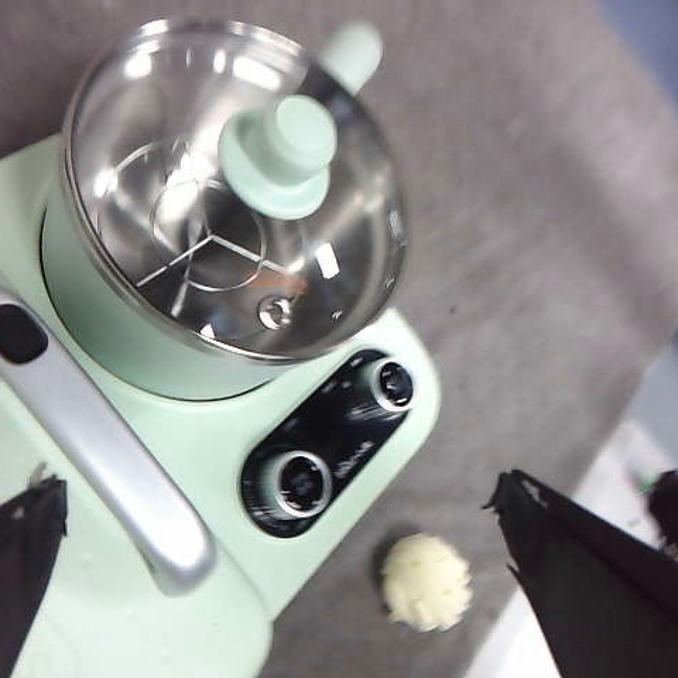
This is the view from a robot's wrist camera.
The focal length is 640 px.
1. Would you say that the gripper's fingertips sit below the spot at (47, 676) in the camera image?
no
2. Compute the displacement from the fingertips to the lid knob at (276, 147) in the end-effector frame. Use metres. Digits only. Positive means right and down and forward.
-0.004, -0.054, 0.143
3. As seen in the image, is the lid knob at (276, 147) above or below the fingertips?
above
